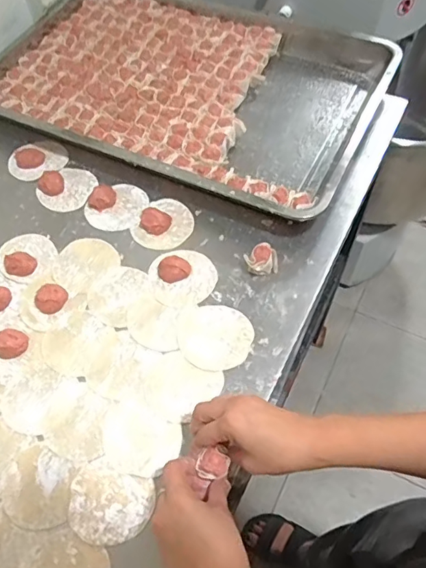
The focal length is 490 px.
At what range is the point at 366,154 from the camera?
2.323ft

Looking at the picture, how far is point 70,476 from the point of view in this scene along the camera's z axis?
493mm

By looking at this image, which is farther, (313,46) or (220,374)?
(313,46)

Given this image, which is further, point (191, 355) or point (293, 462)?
point (191, 355)

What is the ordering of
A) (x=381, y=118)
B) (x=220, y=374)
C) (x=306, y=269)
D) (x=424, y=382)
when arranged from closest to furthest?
(x=220, y=374)
(x=306, y=269)
(x=381, y=118)
(x=424, y=382)

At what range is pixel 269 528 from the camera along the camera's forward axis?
1.13 metres

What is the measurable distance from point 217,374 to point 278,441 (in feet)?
0.46

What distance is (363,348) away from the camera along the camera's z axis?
4.679ft

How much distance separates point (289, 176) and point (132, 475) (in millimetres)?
437

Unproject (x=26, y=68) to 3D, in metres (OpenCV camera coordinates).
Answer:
(-0.300, -0.345, 0.790)

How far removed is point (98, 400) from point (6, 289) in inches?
7.44

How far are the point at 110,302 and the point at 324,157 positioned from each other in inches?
14.21

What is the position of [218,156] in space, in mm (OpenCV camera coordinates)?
(7, -177, 689)

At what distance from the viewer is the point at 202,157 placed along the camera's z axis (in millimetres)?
680

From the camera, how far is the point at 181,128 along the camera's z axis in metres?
0.71

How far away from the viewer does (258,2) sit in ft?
3.11

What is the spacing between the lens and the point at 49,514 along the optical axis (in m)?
0.47

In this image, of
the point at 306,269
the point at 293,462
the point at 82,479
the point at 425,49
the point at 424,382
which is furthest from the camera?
the point at 424,382

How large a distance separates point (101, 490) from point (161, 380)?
126 mm

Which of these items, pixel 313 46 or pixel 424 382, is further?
pixel 424 382

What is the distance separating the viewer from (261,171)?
699mm

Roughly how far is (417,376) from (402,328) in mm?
141

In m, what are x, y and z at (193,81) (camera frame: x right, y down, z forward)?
(-0.031, -0.311, 0.762)
